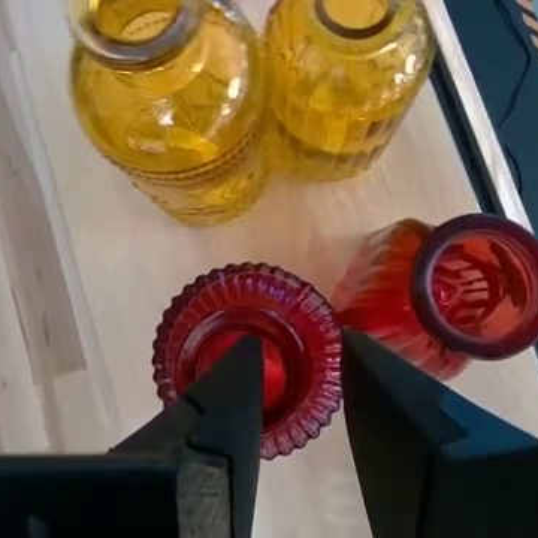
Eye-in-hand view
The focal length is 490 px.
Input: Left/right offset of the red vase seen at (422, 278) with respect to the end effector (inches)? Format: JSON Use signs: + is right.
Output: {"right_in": 1.3}
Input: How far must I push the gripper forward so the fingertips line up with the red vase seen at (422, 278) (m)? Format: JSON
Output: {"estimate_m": 0.021}
